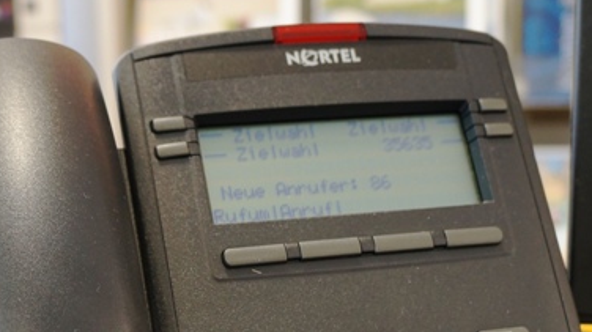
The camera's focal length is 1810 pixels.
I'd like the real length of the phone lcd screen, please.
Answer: 8.4 centimeters
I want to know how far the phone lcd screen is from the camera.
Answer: 57.8 centimeters
